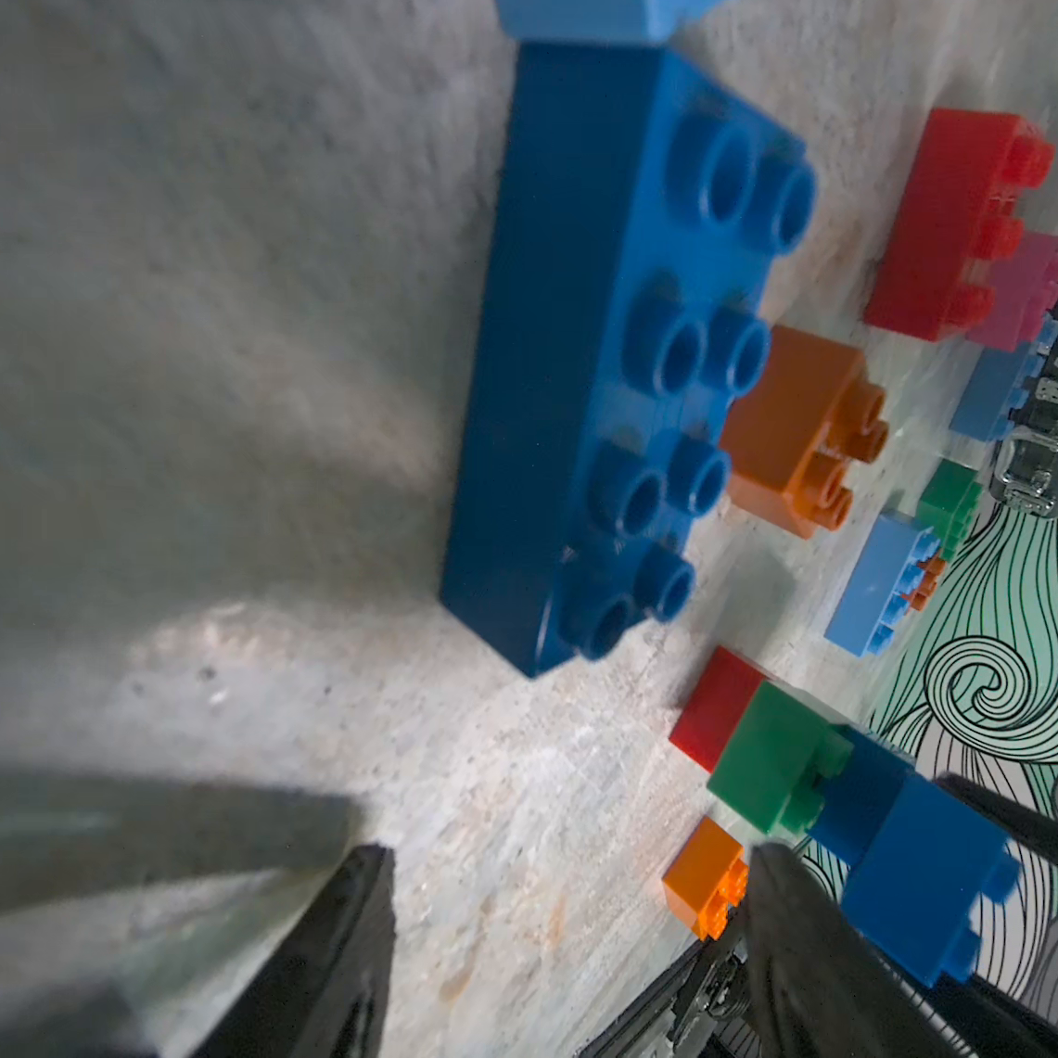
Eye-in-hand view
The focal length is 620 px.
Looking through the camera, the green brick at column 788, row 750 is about 6 inches away.
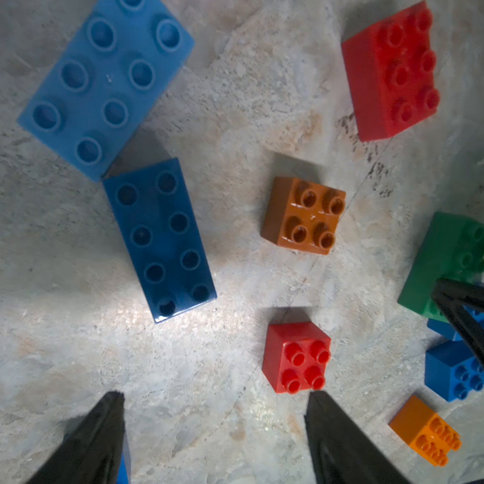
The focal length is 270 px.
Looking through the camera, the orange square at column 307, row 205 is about 5 inches away.
